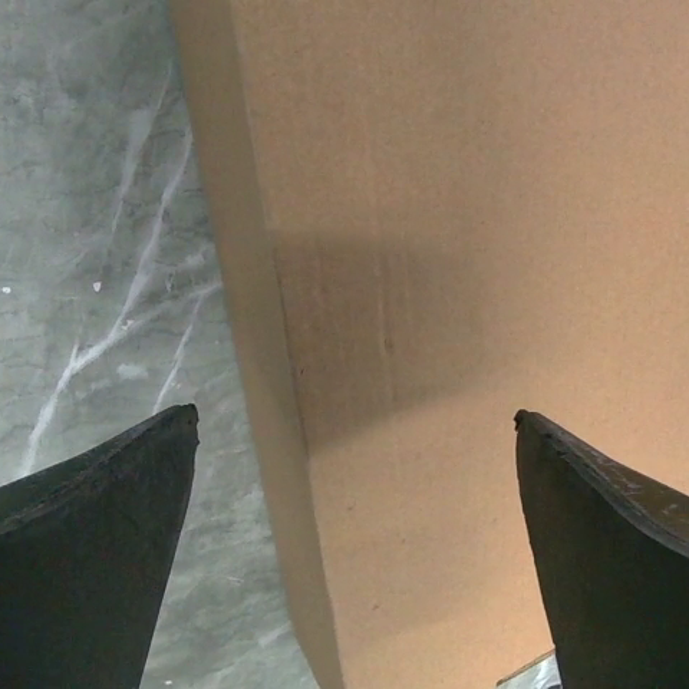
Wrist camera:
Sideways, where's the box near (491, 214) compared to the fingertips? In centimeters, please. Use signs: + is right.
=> 3.4
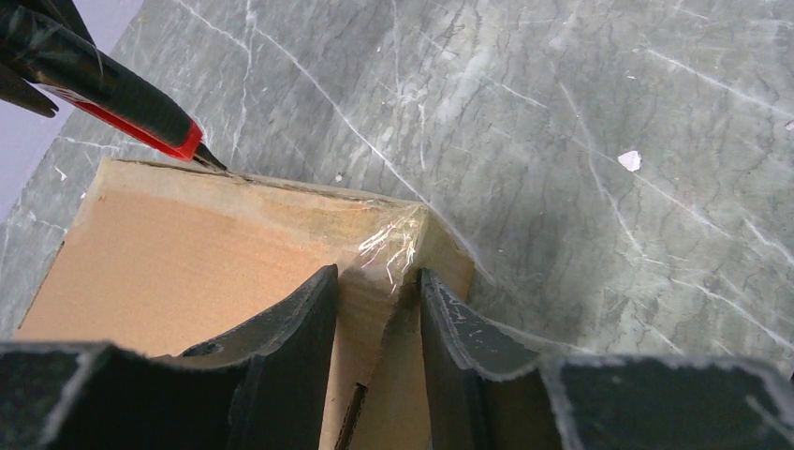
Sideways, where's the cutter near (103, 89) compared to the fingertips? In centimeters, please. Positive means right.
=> -9.4
